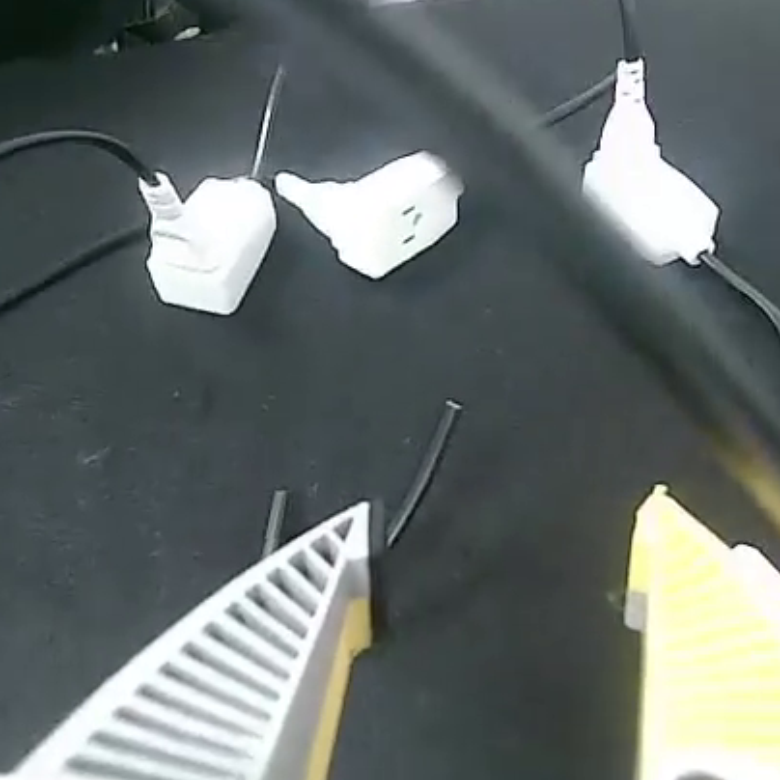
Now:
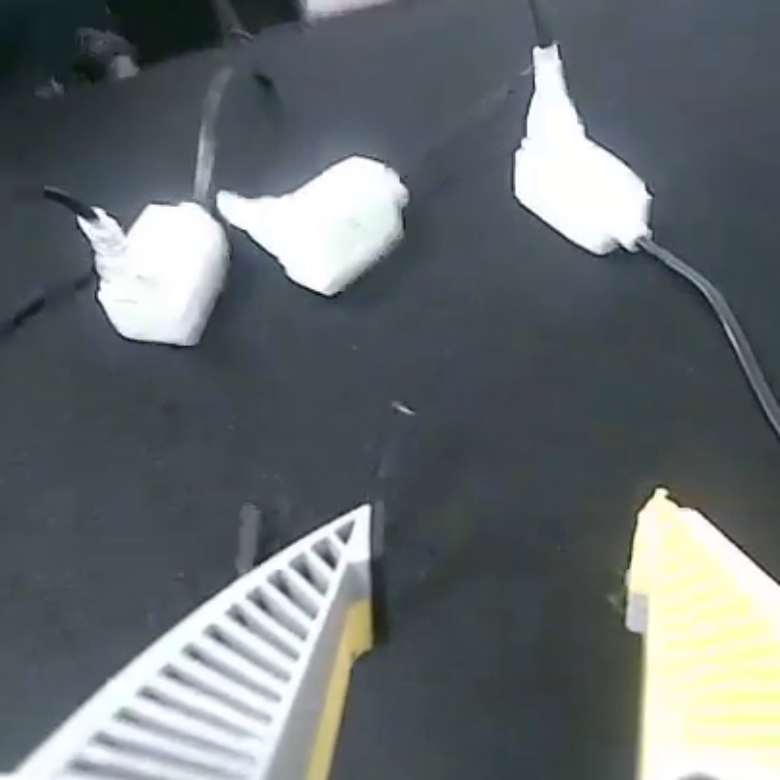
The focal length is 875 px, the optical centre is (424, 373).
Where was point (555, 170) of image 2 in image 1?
[623, 183]
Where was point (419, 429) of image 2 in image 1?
[464, 426]
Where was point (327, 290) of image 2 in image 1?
[375, 274]
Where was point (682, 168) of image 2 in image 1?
[752, 189]
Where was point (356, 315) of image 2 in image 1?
[404, 302]
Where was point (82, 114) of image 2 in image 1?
[141, 78]
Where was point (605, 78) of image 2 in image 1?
[677, 91]
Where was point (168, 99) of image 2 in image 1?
[230, 71]
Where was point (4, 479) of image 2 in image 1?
[31, 436]
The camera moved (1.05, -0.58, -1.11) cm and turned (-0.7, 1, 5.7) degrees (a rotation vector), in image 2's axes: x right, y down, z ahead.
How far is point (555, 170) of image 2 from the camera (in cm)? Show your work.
Match in image 1: (623, 183)
Lens distortion: small
With the camera's turn undone = (623, 183) rotated by (0.7, -1, -5.7) degrees = (587, 154)
Disparity in x = 587 − 555 = 32 px
Pixels from centre = 587 − 424 = 163 px
Depth = (focal length × move right − pixels from centre × move ahead) ÷ disparity = (875 × 1.05 − 163 × (-1.11)) ÷ 32 = (918.75 − (-180.93)) ÷ 32 = 1099.68 ÷ 32 = 34.4 cm
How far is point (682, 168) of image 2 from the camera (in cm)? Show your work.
Match in image 1: (752, 189)
Lens distortion: small
With the camera's turn undone = (752, 189) rotated by (0.7, -1, -5.7) degrees = (715, 148)
Disparity in x = 715 − 682 = 33 px
Pixels from centre = 715 − 424 = 291 px
Depth = (focal length × move right − pixels from centre × move ahead) ÷ disparity = (875 × 1.05 − 291 × (-1.11)) ÷ 33 = (918.75 − (-323.01)) ÷ 33 = 1241.76 ÷ 33 = 37.6 cm
